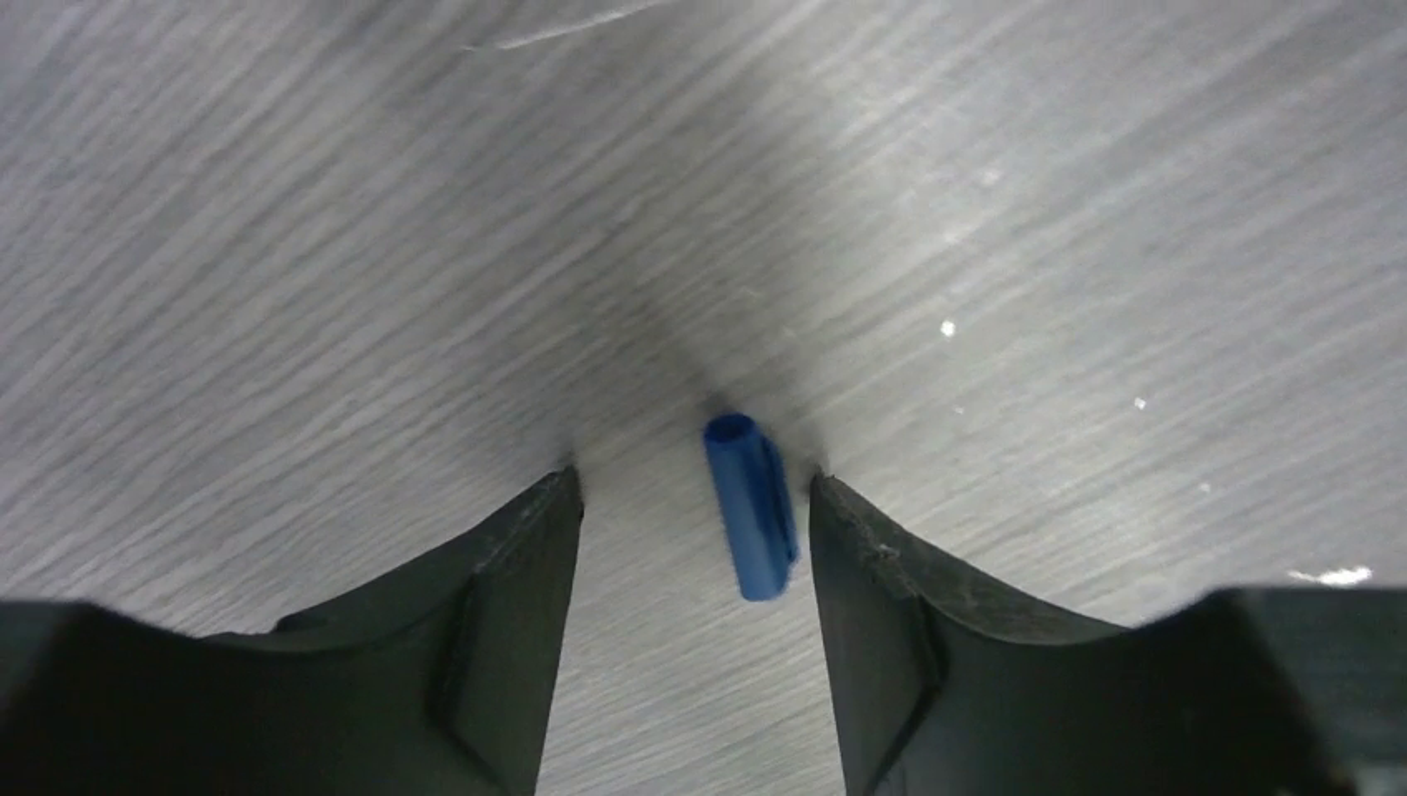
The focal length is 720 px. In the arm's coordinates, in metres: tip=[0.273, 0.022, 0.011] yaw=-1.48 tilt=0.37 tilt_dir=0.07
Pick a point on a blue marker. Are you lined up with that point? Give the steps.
Blue marker: pixel (745, 460)
Spot straight below the gripper: (690, 483)
Offset right in the picture: about 0.011 m
Offset up in the picture: about 0.010 m
Picture right, in the arm's axes = (cos(yaw), sin(yaw)) = (cos(-1.48), sin(-1.48)) = (0.091, -0.996)
Picture up, in the arm's axes = (-sin(yaw), cos(yaw)) = (0.996, 0.091)
Move = offset right * picture right + offset up * picture up = 0.011 * (0.091, -0.996) + 0.010 * (0.996, 0.091) = (0.011, -0.010) m
New position = tip + move = (0.273, 0.022) + (0.011, -0.010) = (0.284, 0.012) m
Distance to move = sqrt(0.011^2 + (-0.010)^2) = 0.015 m
Lined up (within 0.02 m)? 0.015 < 0.02, so yes
